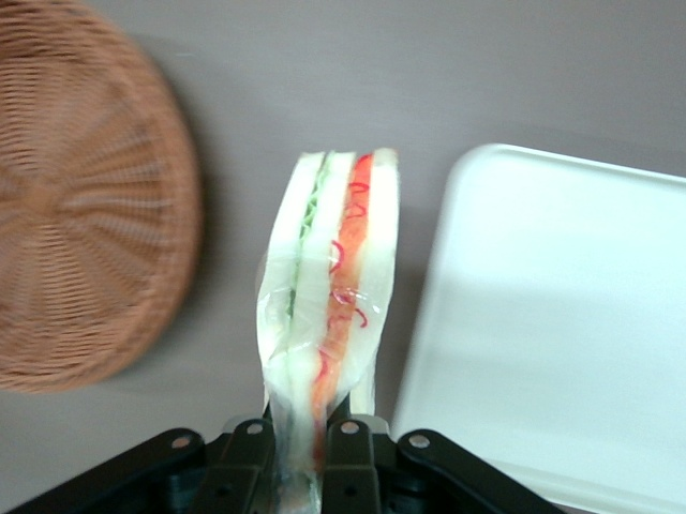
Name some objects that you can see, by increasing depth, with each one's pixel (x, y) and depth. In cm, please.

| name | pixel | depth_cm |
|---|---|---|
| white plastic tray | [549, 343] | 32.1 |
| brown wicker basket | [100, 209] | 32.9 |

